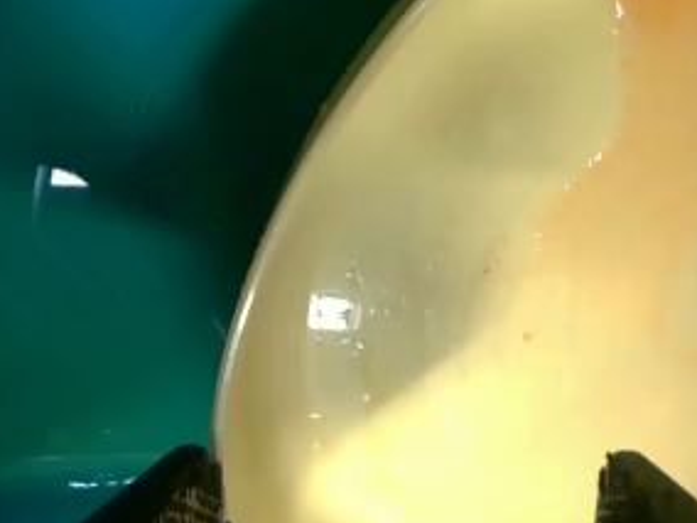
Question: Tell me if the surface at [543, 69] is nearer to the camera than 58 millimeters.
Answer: nope

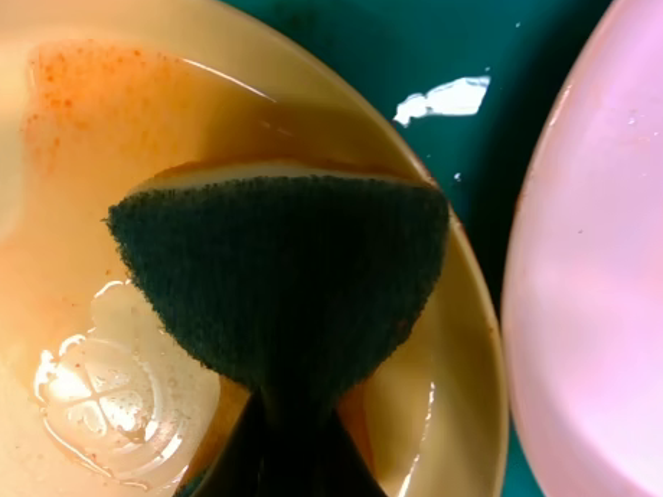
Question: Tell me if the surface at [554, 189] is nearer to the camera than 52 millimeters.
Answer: nope

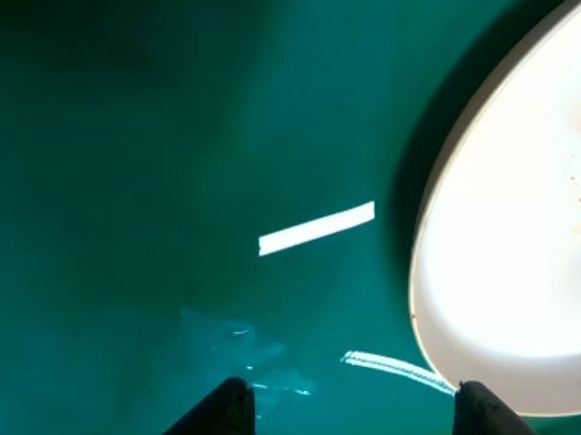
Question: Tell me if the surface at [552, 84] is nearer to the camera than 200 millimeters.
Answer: yep

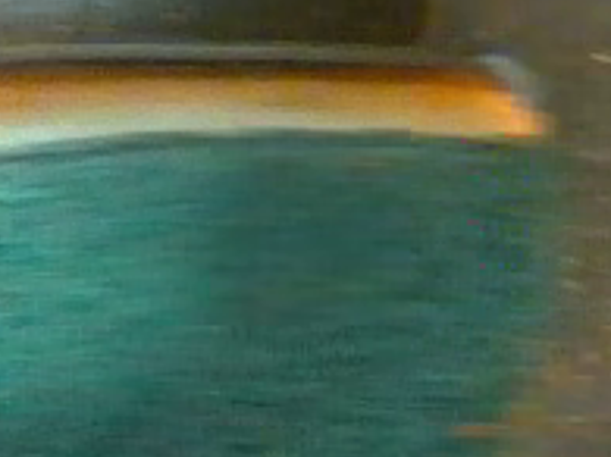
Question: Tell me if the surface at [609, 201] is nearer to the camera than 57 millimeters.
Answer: nope

